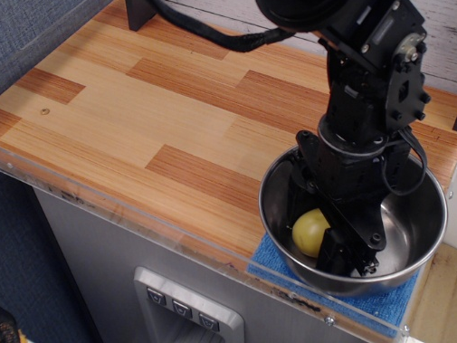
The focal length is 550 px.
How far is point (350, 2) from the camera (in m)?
0.200
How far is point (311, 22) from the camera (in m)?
0.206
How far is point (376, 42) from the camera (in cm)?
24.3
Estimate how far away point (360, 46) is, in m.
0.241
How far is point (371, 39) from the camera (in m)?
0.239
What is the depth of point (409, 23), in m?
0.252
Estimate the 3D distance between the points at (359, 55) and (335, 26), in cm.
2.2
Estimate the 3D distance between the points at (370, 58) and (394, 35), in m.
0.015
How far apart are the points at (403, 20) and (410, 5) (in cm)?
0.7
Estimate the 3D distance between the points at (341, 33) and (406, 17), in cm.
3.7
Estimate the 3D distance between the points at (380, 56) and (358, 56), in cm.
1.6
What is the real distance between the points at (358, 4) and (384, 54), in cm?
3.4
